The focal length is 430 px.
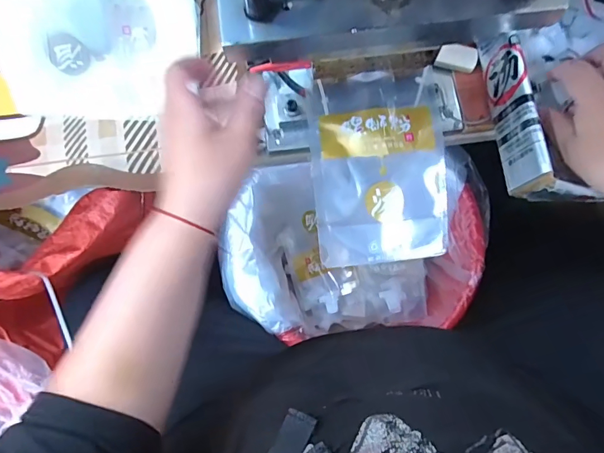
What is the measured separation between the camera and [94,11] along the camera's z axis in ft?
1.352

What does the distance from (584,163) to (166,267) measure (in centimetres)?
35.1

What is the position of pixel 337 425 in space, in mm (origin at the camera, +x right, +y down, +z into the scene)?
(26, 146, 313)

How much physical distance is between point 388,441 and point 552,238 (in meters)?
0.382

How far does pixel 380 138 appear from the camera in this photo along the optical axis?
36.5 centimetres

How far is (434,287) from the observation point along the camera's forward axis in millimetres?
669

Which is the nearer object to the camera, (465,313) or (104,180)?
(104,180)

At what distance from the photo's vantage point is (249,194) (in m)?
0.585

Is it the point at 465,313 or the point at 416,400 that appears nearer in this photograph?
the point at 416,400

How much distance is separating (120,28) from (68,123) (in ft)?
0.351

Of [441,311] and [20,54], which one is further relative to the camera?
[441,311]

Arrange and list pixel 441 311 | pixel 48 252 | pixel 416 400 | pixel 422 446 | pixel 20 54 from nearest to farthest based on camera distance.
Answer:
pixel 422 446 → pixel 416 400 → pixel 20 54 → pixel 48 252 → pixel 441 311

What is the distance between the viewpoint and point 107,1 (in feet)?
1.349

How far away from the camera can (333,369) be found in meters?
0.412

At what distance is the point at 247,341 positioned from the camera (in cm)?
62.5

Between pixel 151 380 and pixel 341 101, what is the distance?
0.930 ft

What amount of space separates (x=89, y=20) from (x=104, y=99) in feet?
0.239

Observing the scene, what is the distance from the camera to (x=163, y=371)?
0.333m

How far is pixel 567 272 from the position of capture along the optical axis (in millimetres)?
522

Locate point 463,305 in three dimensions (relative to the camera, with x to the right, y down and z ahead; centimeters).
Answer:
(22.1, 10.9, 58.8)

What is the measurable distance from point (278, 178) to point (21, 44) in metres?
0.325

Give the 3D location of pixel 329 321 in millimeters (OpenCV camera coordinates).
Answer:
(45, 155, 699)

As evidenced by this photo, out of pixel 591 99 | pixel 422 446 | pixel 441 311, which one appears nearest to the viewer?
pixel 422 446
